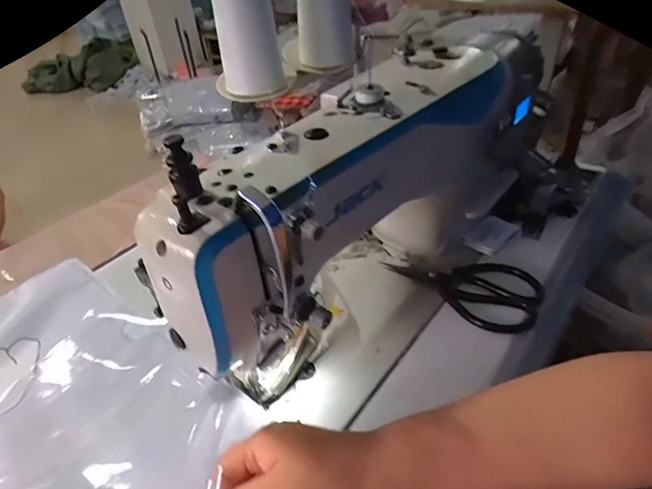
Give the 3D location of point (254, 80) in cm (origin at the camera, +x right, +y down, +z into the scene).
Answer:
(-10.5, -24.1, 64.5)

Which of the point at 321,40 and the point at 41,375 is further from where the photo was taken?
the point at 321,40

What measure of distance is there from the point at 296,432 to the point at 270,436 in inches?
0.74

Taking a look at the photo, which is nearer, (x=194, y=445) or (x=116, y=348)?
(x=194, y=445)

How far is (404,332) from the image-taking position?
473 mm

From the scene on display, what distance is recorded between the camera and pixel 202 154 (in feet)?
7.615

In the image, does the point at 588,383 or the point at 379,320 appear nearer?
the point at 588,383

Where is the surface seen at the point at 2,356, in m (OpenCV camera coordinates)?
(-0.339, 0.118, 0.462)

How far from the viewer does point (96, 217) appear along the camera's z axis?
686 millimetres

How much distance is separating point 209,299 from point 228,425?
0.524 feet

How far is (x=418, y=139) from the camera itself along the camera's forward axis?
47.8 cm

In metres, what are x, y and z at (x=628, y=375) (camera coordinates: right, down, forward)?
(0.216, 0.094, 0.314)

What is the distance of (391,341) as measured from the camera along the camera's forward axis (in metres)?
0.465

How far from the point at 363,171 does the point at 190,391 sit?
321 mm

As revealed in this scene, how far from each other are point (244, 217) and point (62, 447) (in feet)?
0.920

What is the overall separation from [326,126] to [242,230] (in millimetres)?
137

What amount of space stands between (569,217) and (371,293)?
32.1 centimetres

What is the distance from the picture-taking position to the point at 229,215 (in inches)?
10.89

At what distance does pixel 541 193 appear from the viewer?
612 mm

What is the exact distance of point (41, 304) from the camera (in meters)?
0.511

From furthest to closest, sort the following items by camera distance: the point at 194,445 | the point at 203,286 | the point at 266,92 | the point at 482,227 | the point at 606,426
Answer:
the point at 266,92 > the point at 482,227 > the point at 194,445 > the point at 606,426 > the point at 203,286

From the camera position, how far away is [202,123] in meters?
2.600

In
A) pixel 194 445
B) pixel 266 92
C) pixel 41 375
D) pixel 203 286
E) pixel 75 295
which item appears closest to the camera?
pixel 203 286
